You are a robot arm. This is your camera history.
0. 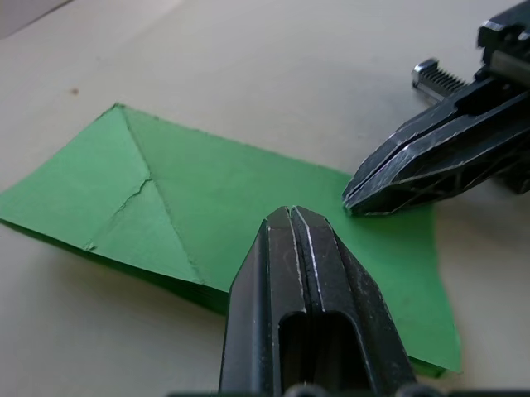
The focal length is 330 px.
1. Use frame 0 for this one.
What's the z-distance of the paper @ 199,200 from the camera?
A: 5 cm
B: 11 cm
B: 11 cm
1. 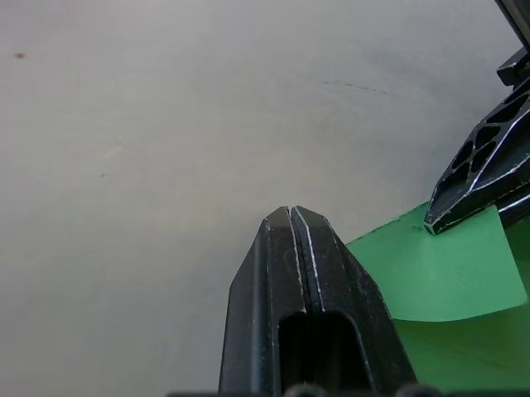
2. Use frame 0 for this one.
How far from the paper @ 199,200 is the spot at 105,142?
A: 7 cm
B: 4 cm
B: 4 cm
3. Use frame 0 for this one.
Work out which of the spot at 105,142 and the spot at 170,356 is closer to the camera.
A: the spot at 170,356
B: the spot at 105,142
A: the spot at 170,356
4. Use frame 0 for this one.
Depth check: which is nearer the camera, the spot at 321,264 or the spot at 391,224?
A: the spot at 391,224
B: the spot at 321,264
B: the spot at 321,264
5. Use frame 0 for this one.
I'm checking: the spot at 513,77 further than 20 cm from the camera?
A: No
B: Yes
A: No
